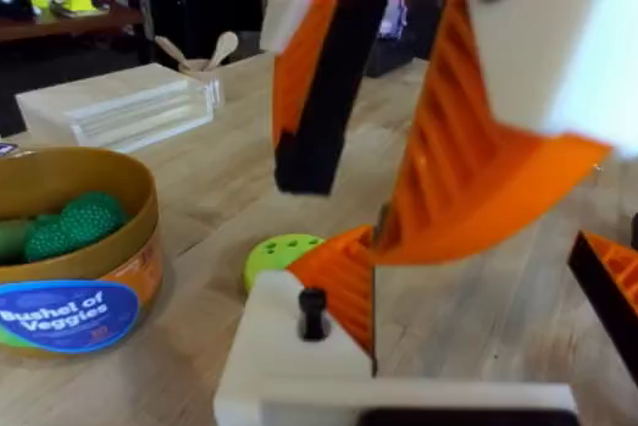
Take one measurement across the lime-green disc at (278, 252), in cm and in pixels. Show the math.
Physical size ≈ 7.2 cm
Endpoints: (242, 274), (308, 234)
Size in the image = √((308 − 242)² + (274 − 234)²) = 77 px
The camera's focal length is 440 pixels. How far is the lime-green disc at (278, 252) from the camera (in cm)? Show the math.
Distance = focal length × physical size ÷ size in the image = 440 × 7.2 ÷ 77 = 41.1 cm
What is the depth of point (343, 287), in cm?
13.6
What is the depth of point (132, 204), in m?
0.35
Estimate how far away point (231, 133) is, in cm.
61.0
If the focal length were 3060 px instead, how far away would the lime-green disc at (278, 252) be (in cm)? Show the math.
Distance = focal length × physical size ÷ size in the image = 3060 × 7.2 ÷ 77 = 286.1 cm
